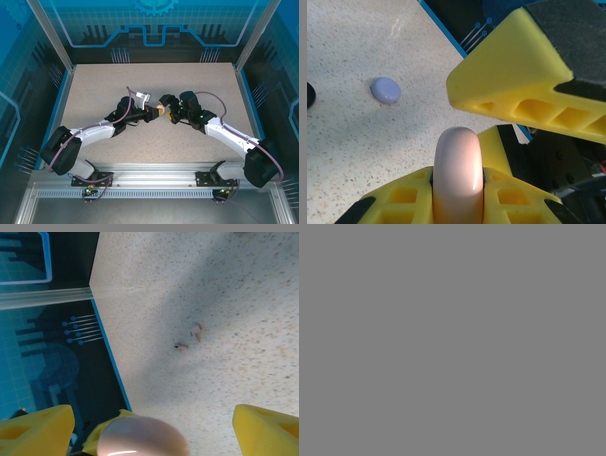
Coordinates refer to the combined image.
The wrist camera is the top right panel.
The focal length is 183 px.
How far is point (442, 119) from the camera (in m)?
0.39
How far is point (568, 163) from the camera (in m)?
0.12
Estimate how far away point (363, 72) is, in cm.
31.7
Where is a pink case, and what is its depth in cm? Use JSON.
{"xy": [458, 172], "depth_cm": 6.5}
